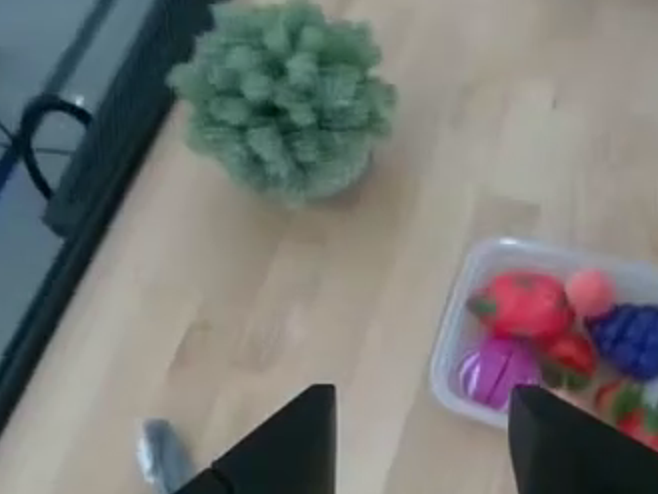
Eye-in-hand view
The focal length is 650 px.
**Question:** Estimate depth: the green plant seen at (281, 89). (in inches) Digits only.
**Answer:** 16.2

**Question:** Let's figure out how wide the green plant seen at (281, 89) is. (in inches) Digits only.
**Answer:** 5.2

